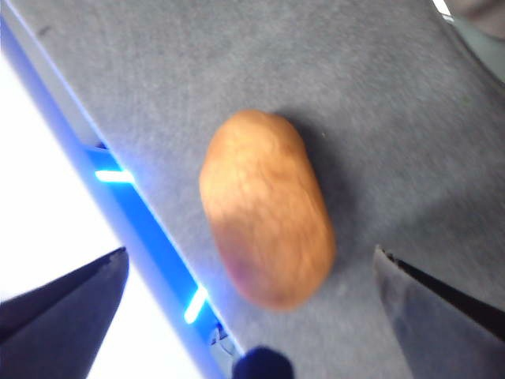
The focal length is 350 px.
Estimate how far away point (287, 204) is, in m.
0.15
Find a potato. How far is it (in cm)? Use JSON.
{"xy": [265, 209], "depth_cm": 15.3}
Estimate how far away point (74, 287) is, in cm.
9.1
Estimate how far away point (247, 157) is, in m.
0.15
